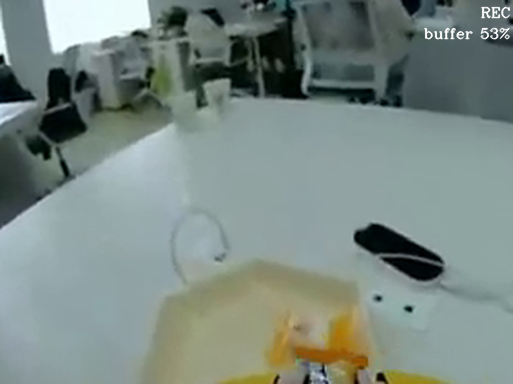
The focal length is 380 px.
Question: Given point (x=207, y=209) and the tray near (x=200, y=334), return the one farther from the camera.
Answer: Point (x=207, y=209), it's more distant.

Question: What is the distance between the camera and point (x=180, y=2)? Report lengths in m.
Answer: 5.468 m from the camera.

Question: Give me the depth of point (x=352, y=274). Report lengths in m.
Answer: I'd say 0.402 m.

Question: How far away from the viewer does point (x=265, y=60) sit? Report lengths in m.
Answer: 3.886 m, roughly.

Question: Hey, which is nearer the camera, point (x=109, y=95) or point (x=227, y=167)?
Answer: I'd say point (x=227, y=167).

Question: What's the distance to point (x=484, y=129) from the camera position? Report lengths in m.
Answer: Somewhere near 0.690 m.

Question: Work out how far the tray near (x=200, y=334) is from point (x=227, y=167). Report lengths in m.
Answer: Just about 0.385 m.

